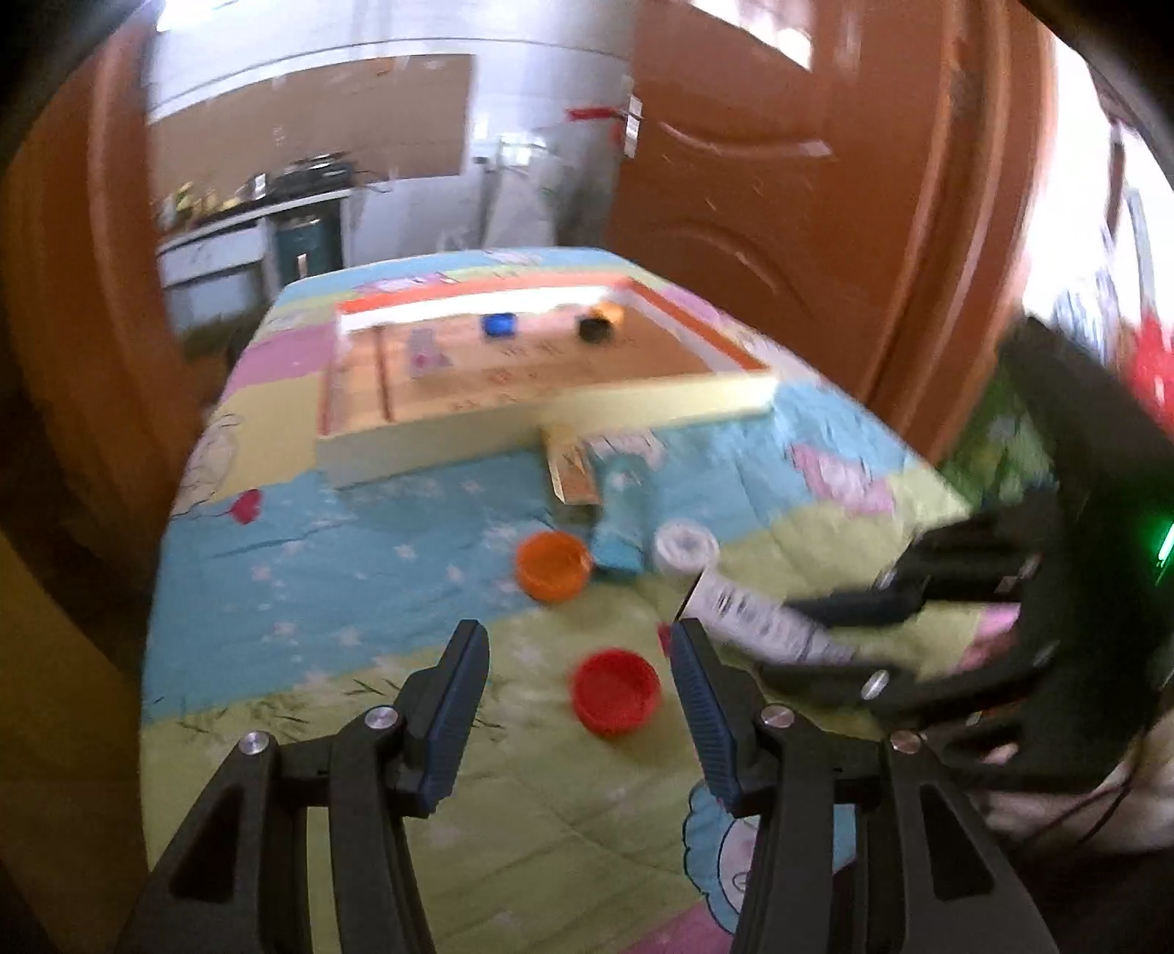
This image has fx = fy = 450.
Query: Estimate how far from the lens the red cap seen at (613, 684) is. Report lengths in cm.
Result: 15.1 centimetres
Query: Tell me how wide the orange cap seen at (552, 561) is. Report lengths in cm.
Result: 3.1 centimetres
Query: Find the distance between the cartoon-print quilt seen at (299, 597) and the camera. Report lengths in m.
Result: 0.160 metres
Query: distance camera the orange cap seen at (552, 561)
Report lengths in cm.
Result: 18.6 centimetres
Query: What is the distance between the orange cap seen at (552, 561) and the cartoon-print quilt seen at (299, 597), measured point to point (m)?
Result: 0.110 metres
